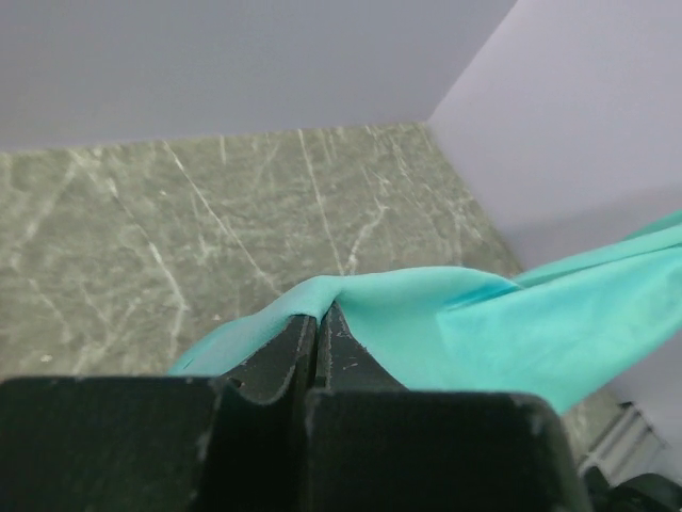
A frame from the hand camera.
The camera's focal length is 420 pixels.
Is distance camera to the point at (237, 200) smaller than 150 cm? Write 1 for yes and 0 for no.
1

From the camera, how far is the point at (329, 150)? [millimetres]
763 mm

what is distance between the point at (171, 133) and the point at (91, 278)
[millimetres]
256 mm

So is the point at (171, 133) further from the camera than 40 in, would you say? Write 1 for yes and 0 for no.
0

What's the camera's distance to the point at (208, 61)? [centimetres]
55 cm

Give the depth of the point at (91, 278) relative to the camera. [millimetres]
475 mm

